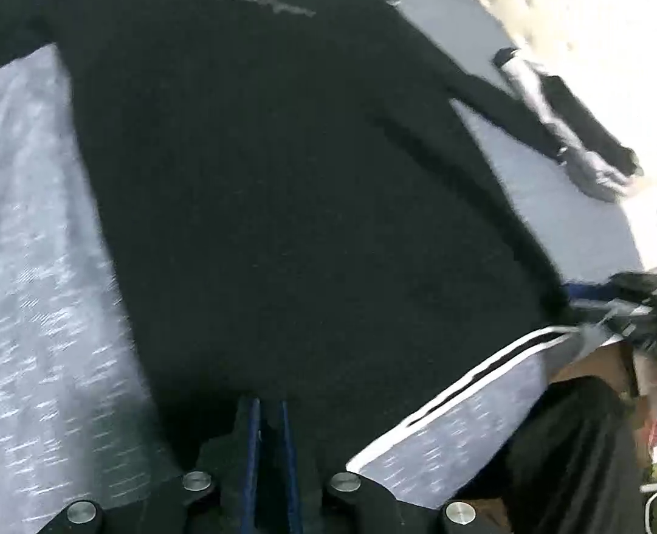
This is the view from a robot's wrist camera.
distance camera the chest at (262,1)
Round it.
0.34 meters

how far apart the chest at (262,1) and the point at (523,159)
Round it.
0.44 meters

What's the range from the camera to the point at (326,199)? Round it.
0.26 meters

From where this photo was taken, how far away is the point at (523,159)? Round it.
0.53 meters

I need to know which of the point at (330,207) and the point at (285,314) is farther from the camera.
The point at (330,207)

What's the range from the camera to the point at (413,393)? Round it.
0.22 meters

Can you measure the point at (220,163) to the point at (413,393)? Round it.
0.19 meters

